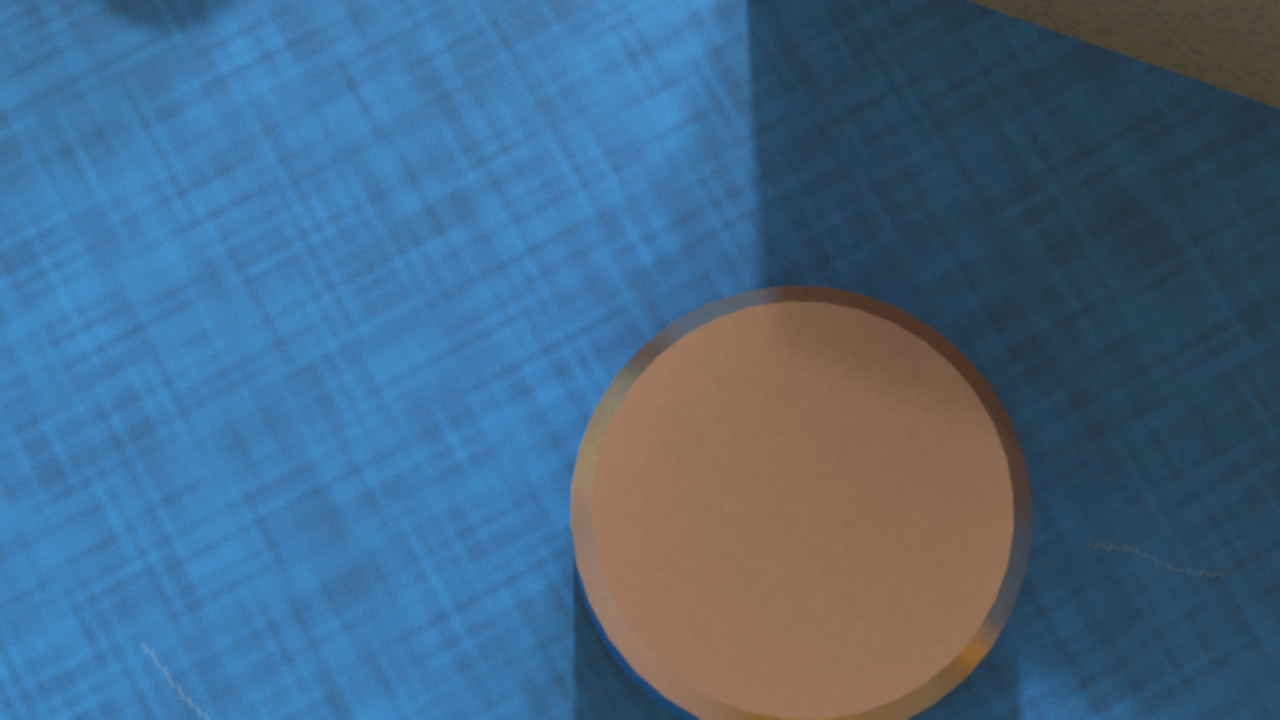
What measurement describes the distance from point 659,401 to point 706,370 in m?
0.01

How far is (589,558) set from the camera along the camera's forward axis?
42.4 cm

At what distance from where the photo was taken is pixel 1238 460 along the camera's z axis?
463mm

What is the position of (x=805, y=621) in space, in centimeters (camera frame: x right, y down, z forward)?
(3.0, 4.7, 42.0)

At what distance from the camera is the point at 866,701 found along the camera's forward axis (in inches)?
16.43

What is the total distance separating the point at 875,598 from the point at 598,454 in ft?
0.19

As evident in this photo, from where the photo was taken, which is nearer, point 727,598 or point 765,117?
point 727,598

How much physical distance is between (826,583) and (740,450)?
2.9 centimetres

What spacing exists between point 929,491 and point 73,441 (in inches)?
6.66

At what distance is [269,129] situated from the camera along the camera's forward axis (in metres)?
0.47

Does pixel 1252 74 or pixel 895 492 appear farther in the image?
pixel 1252 74

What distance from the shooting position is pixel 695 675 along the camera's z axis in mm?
418

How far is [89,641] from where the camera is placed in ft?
1.49

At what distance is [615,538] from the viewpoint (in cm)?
42.3

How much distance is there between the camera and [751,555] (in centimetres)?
42.3

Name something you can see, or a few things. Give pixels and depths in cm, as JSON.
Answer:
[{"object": "can", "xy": [799, 511], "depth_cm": 42.4}]

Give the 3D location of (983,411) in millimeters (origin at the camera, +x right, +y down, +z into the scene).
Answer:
(63, 9, 429)
